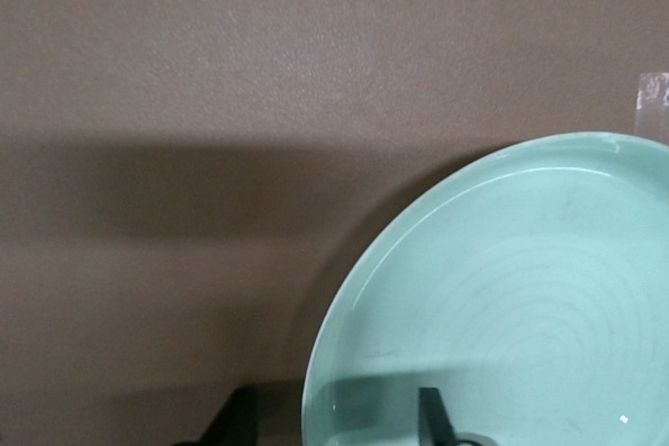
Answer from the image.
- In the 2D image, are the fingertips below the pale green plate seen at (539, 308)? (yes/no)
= yes
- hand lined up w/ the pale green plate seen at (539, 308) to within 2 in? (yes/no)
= no
